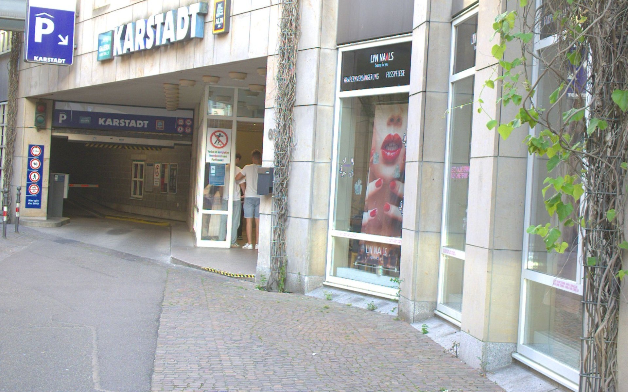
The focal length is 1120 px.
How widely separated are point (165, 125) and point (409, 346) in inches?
760

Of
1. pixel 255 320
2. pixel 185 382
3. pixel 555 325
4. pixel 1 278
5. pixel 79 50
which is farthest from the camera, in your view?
pixel 79 50

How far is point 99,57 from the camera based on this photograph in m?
23.5

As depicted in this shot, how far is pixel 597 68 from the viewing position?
19.8 feet

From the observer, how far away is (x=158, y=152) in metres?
34.7

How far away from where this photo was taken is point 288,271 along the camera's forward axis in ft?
49.5

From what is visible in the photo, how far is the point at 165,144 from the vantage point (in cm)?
2922

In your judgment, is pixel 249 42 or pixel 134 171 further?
pixel 134 171

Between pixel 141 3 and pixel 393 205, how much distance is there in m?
9.40

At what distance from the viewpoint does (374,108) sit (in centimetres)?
1650

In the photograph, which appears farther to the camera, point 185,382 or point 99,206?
point 99,206

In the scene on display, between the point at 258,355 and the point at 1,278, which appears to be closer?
the point at 258,355

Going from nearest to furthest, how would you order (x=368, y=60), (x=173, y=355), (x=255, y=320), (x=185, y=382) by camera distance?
(x=185, y=382)
(x=173, y=355)
(x=255, y=320)
(x=368, y=60)

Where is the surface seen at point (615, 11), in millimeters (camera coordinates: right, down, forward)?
(1627, -962, 6014)

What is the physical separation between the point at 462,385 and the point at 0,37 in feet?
88.8

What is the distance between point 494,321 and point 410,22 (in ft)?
17.6

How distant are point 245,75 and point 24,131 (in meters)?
12.1

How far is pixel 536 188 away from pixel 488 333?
48.4 inches

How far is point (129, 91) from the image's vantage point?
79.2 feet

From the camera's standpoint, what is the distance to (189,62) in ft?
62.1

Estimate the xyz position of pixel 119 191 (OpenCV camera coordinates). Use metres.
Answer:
(-6.47, 0.00, 37.71)

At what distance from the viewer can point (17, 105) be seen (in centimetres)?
2882

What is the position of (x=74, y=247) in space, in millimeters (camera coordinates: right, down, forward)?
(-4678, 1080, 22095)
